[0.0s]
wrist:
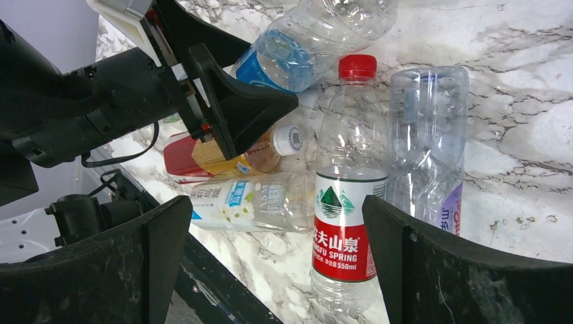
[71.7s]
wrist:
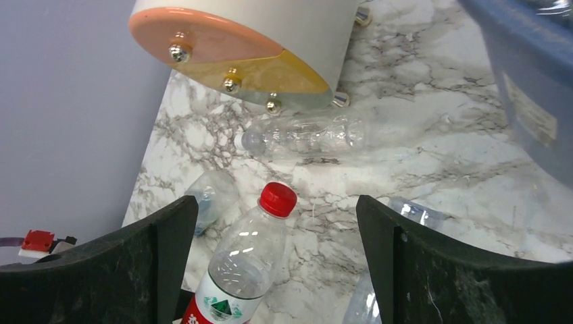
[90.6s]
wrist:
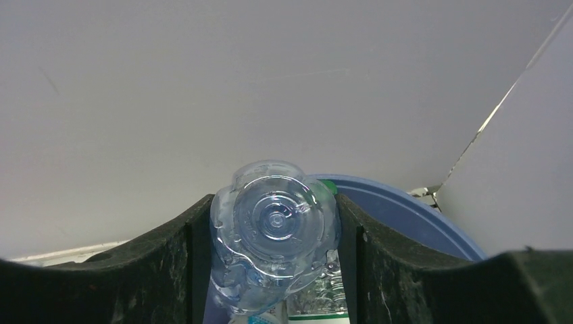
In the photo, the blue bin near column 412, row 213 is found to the right of the gripper.
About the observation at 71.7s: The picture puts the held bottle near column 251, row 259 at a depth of 26.8 cm.
